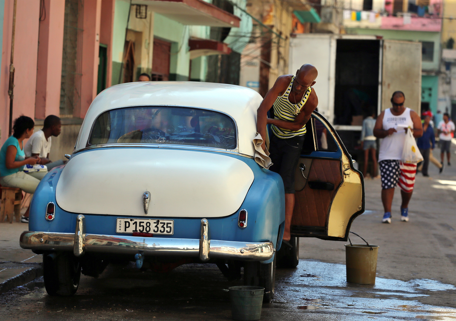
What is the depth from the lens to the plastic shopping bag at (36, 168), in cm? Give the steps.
Edges: (23, 168), (47, 168)
True span across the line of sight ≈ 33.8 cm
Apparent span = 47 - 23 = 24 px
Focal length ≈ 1280 px
Depth = focal length × true span / apparent span = 1280 × 33.8 / 24 = 1802.7 cm
